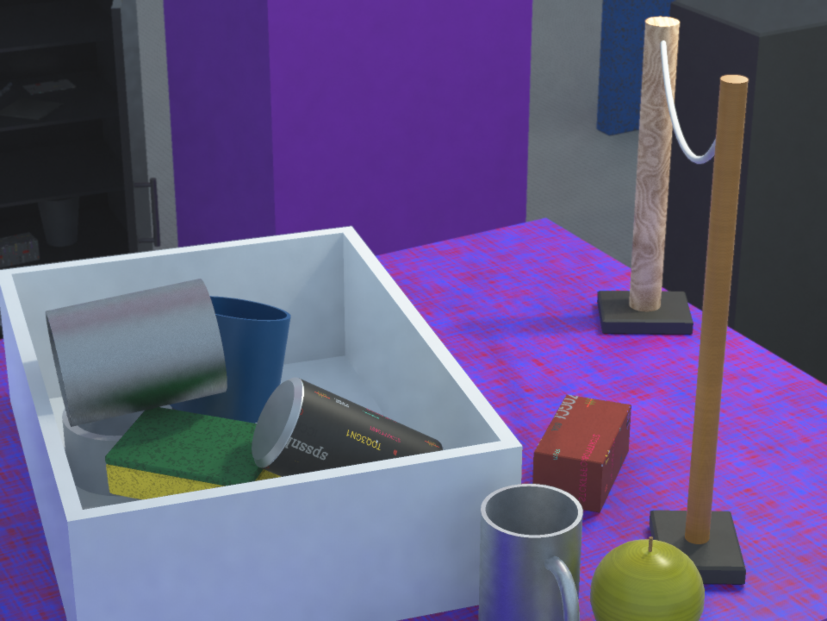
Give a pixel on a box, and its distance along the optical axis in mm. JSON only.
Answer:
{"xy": [584, 449], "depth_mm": 1317}

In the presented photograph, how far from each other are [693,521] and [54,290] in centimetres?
55.3

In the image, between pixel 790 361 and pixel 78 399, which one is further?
pixel 790 361

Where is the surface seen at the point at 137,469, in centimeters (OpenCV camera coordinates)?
(-19.0, 10.9, 120.9)

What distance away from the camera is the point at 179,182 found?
2.742 m

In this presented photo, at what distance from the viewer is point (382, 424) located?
3.946ft

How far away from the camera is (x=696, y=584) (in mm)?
1140

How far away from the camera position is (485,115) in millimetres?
2553

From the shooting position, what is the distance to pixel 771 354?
5.106 ft

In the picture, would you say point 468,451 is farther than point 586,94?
No

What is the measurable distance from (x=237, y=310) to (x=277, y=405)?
20.9 centimetres

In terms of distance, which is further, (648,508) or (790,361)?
(790,361)

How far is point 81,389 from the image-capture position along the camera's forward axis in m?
1.209

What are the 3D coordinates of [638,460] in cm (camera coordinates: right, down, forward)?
(17.8, 11.8, 138.9)

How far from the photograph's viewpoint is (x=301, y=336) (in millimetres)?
1527

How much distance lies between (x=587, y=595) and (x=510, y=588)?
0.121 meters

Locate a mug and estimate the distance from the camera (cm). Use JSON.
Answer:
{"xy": [137, 351], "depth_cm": 121.6}

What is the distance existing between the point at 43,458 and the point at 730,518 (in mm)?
493

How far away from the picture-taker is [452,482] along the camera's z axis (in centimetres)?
116.1
